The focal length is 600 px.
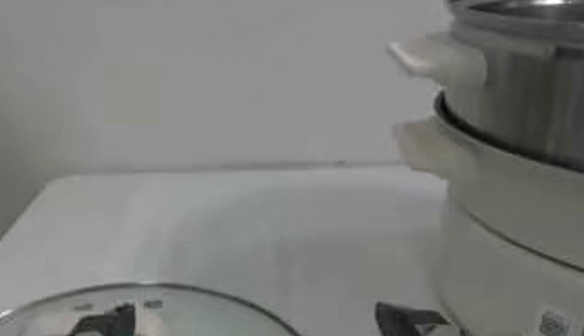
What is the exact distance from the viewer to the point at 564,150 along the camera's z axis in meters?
0.320

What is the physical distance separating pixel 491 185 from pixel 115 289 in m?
0.296

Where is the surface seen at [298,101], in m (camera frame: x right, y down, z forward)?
(0.005, -0.079, 0.719)

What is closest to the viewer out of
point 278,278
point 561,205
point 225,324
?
point 561,205

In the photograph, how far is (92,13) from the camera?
0.665 meters

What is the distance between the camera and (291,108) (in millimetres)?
722

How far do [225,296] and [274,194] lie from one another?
213mm

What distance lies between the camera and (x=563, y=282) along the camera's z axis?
1.120ft

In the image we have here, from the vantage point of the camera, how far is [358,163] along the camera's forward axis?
0.748 metres

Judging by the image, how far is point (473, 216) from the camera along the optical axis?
1.285 feet

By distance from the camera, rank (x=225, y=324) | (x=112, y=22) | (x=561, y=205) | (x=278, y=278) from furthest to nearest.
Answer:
(x=112, y=22) → (x=278, y=278) → (x=225, y=324) → (x=561, y=205)

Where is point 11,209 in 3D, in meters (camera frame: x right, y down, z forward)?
(-0.367, 0.054, 0.747)

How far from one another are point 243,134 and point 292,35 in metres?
0.131

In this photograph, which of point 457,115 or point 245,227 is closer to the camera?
point 457,115

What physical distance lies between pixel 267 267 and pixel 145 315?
122mm

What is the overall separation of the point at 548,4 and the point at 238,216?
33.7cm

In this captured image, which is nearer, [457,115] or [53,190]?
[457,115]

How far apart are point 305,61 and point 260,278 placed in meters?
0.296

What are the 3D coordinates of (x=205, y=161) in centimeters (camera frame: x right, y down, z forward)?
(-11.0, -0.8, 74.0)

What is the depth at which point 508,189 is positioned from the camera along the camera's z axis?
0.351 metres

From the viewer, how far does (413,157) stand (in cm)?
40.3

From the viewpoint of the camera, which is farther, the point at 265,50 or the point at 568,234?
the point at 265,50

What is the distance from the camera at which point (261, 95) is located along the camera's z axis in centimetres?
71.4
